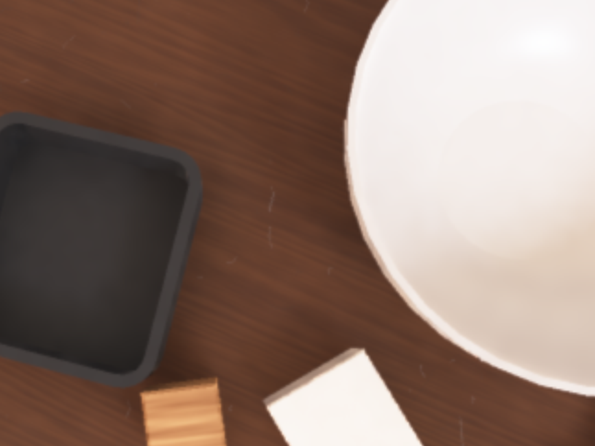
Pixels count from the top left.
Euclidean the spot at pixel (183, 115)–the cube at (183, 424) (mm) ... 154
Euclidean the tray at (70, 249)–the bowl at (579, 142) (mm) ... 254
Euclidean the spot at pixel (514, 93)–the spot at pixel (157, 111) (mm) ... 176
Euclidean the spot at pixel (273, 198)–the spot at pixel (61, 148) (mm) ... 110
